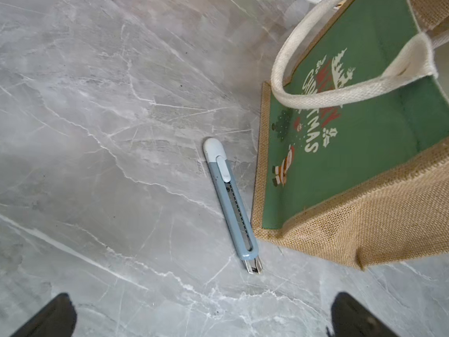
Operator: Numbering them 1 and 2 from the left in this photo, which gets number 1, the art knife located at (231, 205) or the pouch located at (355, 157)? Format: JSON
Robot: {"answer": "the art knife"}
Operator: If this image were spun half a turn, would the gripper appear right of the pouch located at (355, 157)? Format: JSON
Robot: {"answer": "yes"}
